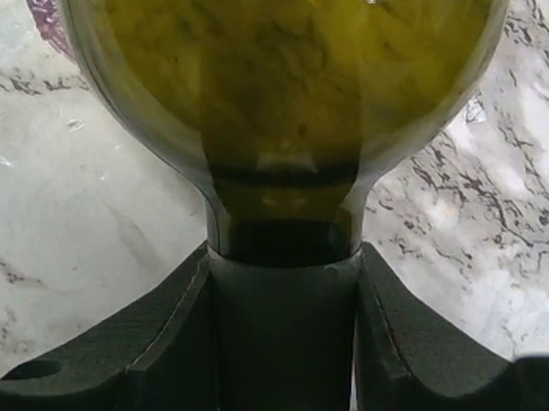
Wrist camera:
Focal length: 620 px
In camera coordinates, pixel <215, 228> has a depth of 12cm.
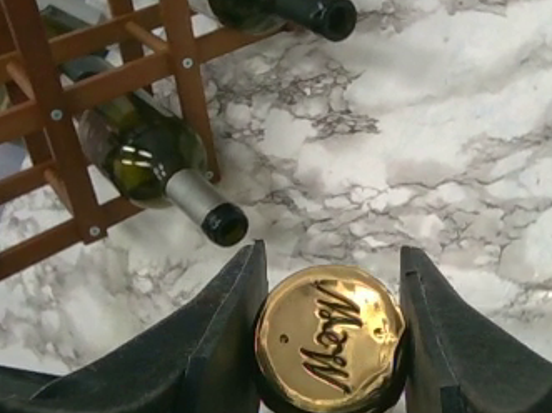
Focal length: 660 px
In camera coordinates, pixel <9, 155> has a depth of 88cm.
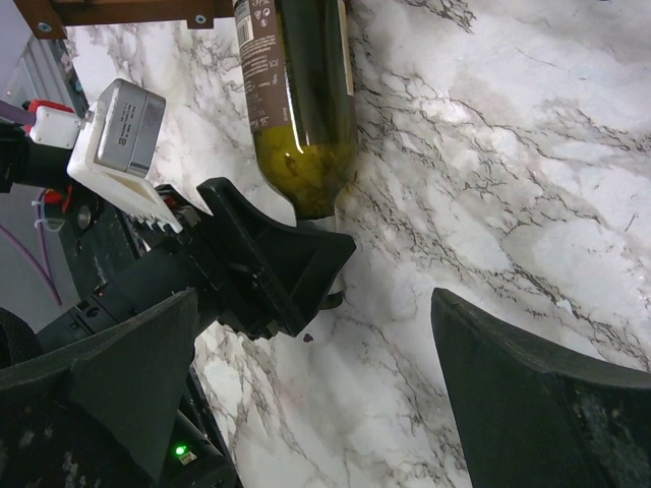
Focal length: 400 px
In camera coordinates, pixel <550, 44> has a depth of 24cm.
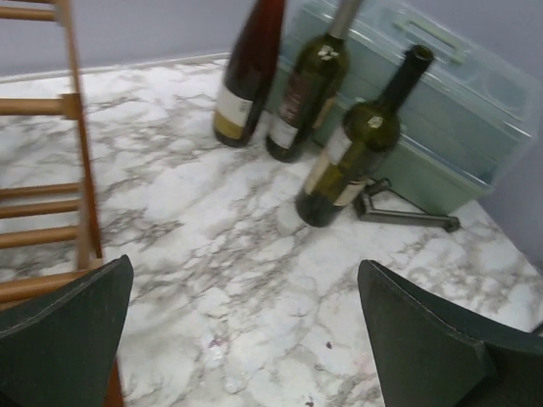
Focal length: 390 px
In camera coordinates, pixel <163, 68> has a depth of 71cm.
